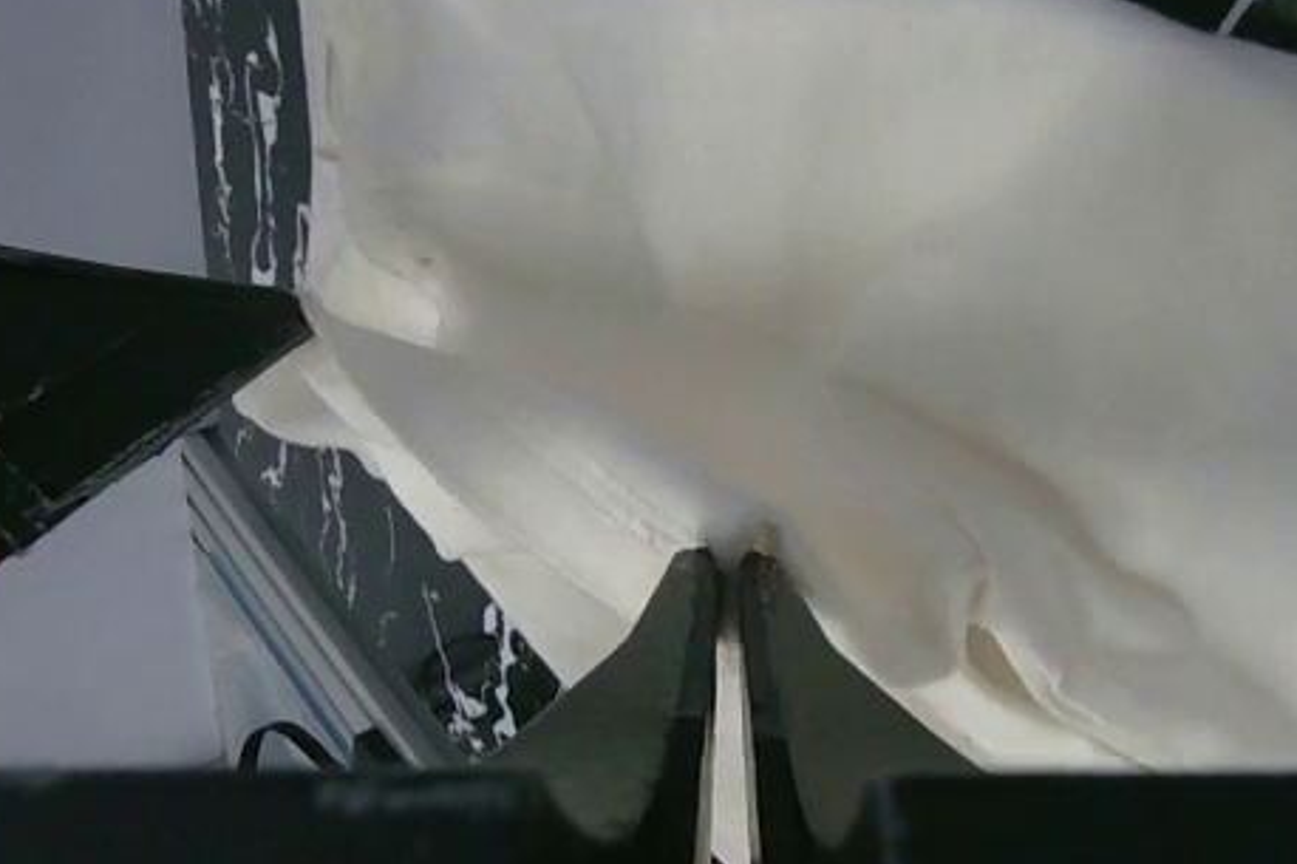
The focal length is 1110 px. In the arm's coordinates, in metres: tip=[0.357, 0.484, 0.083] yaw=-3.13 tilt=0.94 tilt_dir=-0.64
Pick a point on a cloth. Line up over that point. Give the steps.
Cloth: pixel (1168, 381)
Spot straight below the gripper: (944, 478)
Gap right in the picture ≈ 0.030 m
Gap up in the picture ≈ 0.022 m
Picture right, in the arm's axes = (cos(yaw), sin(yaw)) = (cos(-3.13), sin(-3.13)) = (-1.000, -0.012)
Picture up, in the arm's axes = (-sin(yaw), cos(yaw)) = (0.012, -1.000)
Move = gap right · picture right + gap up · picture up = 0.030 · (-1.000, -0.012) + 0.022 · (0.012, -1.000) = (-0.030, -0.022) m
Goal = tip + move = (0.357, 0.484) + (-0.030, -0.022) = (0.327, 0.462) m
Length of the move = √((-0.030)² + (-0.022)²) = 0.037 m
Lined up to begin with (within 0.02 m)? 0.037 ≥ 0.02, so no
